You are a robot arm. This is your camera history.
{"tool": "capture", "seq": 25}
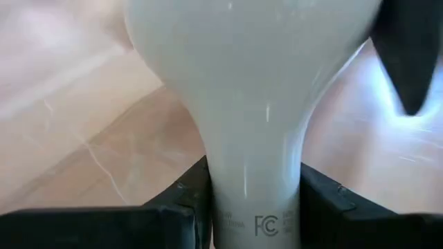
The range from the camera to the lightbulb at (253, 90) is 7 centimeters.
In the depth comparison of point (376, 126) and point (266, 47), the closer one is point (266, 47).
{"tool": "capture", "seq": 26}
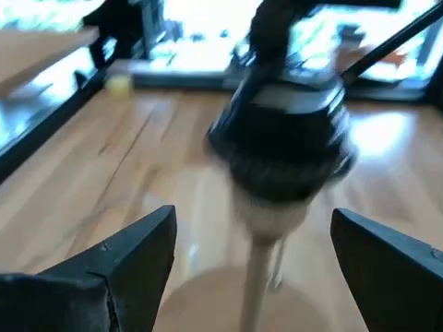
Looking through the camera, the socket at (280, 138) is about 10 centimeters away.
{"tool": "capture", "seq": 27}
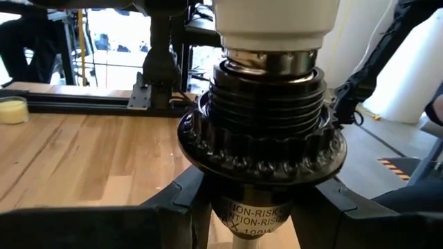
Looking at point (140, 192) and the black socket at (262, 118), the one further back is point (140, 192).
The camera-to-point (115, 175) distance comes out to 40 centimeters.
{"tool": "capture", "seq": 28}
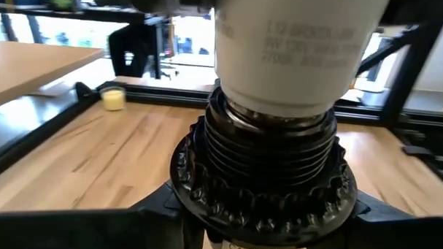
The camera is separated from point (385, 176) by 42 centimeters.
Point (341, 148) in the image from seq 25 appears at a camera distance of 15 centimeters.
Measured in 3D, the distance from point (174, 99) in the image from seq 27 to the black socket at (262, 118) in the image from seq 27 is 61 centimeters.
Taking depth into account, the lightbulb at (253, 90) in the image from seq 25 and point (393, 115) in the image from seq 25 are 16 centimeters apart.
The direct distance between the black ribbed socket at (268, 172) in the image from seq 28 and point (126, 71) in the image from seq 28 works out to 248 centimeters.
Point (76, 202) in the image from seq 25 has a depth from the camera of 10 centimeters.
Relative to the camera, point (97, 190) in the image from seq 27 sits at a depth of 36 centimeters.
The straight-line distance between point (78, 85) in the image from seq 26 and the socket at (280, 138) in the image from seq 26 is 64 centimeters.
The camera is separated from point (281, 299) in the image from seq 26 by 25 centimeters.
